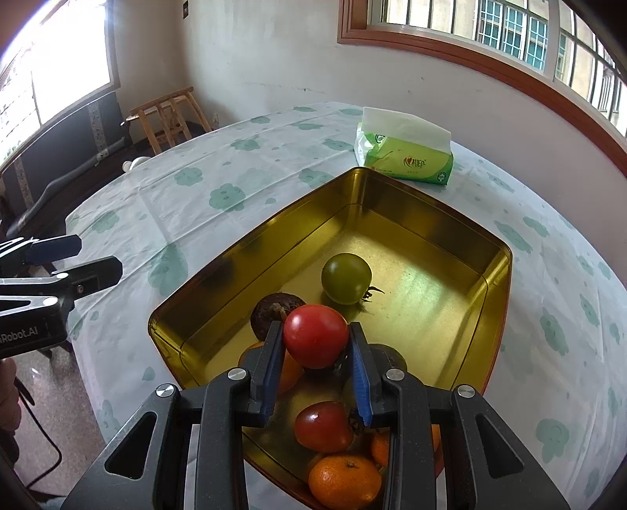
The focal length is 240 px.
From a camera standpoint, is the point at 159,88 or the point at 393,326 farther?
the point at 159,88

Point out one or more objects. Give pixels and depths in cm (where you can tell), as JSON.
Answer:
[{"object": "mandarin", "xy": [345, 480]}, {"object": "dark brown round fruit", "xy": [270, 310], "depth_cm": 15.0}, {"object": "green tissue pack", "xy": [407, 161], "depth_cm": 28.0}, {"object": "gold-lined tin", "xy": [450, 231], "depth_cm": 20.3}, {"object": "red tomato", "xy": [316, 336], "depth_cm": 10.0}, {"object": "green tomato", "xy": [346, 278], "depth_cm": 16.6}]

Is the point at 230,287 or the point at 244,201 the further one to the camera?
the point at 244,201

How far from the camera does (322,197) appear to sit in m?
0.206

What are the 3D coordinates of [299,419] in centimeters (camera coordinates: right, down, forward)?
(-0.8, 8.5, 11.4)

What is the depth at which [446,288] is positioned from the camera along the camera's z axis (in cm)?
19.4

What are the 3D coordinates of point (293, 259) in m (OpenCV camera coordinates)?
(-0.019, -0.005, 0.211)

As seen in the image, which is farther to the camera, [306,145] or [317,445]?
[306,145]

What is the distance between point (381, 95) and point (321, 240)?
0.795 metres

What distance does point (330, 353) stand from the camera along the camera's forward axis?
3.99 inches

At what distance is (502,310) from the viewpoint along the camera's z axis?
12.9cm

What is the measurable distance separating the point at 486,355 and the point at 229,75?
189.7 centimetres

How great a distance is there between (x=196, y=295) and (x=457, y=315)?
203 millimetres

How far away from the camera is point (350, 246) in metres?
0.222

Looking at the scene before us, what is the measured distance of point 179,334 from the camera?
14.7 centimetres

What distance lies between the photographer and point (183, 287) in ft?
0.436

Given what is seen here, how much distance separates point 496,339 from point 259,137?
457mm

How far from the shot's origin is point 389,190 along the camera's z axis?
223mm
